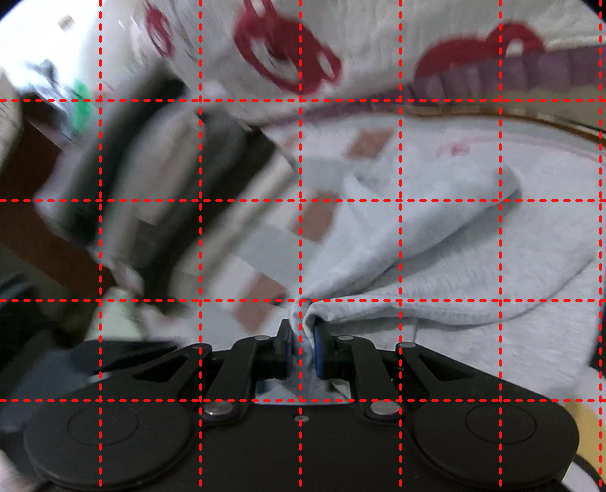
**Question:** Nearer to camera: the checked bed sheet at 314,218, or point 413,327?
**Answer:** Point 413,327

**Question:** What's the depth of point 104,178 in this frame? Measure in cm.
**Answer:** 27.1 cm

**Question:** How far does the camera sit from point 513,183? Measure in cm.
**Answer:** 16.3 cm

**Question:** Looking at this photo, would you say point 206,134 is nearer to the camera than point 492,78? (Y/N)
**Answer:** N

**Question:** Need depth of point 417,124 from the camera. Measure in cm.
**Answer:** 32.8 cm

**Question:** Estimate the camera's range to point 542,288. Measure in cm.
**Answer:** 14.5 cm

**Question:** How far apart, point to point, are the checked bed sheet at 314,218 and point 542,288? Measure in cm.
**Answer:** 26.6 cm

